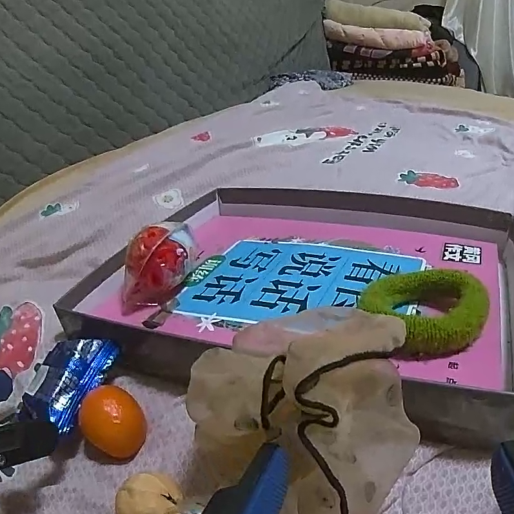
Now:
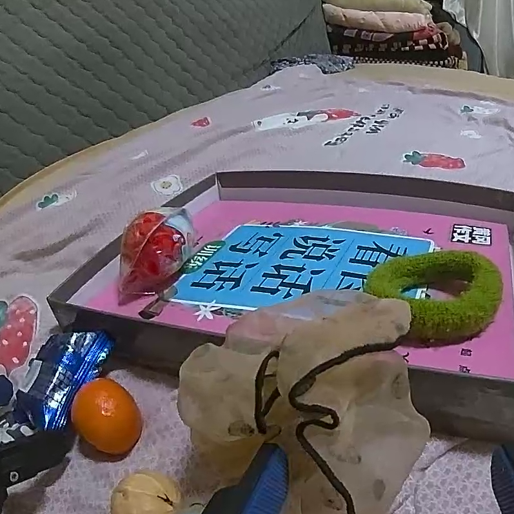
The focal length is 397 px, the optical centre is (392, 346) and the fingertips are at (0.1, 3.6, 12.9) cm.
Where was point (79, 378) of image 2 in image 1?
[84, 383]
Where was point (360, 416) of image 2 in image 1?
[357, 420]
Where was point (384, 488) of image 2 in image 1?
[374, 490]
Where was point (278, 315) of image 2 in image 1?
[281, 328]
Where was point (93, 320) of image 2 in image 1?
[99, 329]
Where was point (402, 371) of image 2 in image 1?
[396, 381]
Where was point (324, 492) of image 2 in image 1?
[319, 492]
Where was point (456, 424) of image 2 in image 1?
[444, 431]
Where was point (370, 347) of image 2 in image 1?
[369, 354]
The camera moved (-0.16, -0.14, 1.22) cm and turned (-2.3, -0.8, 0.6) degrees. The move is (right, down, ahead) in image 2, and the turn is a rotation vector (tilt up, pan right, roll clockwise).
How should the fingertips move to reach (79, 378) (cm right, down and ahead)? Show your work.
In image 1: (84, 383)
Lens distortion: too large to triangulate
Depth by eye: about 15.7 cm
Right of the camera: about -16.2 cm
Down from the camera: about 1.6 cm
Offset = (right, down, depth) - fingertips = (-16.2, 1.6, 15.7) - (0.1, 3.6, 12.9) = (-16.3, -2.0, 2.8) cm
Between the fingers? no
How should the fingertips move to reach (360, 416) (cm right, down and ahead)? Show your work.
In image 1: (357, 420)
Lens distortion: small
Corrected for the turn = (357, 420) rotated by (2.3, 0.8, -0.6) degrees = (363, 404)
Shift in y = 404 - 416 = -12 px
Pixels from centre = 404 - 346 = 58 px
Depth = (focal length * move down - pixels from centre * move ahead) / shift = (397 * (-0.14) - 58 * 1.22) / (-12) = (-55.58 - 70.76) / (-12) = -126.34 / (-12) = 10.5 cm
Right of the camera = (x - centre x) * depth / focal length = (360 - 392) * 10.5 / 397 = -0.8 cm
Down from the camera = (y - centre y) * depth / focal length = (416 - 346) * 10.5 / 397 = 1.9 cm
Offset = (right, down, depth) - fingertips = (-0.8, 1.9, 10.5) - (0.1, 3.6, 12.9) = (-0.9, -1.7, -2.4) cm
Between the fingers? no
